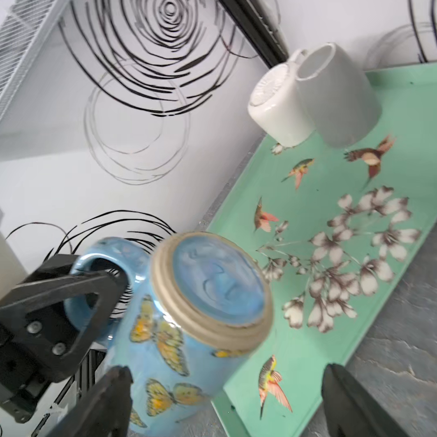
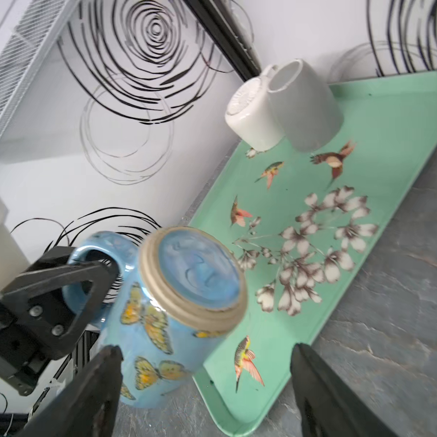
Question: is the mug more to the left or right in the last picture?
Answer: right

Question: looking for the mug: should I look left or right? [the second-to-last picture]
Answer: right

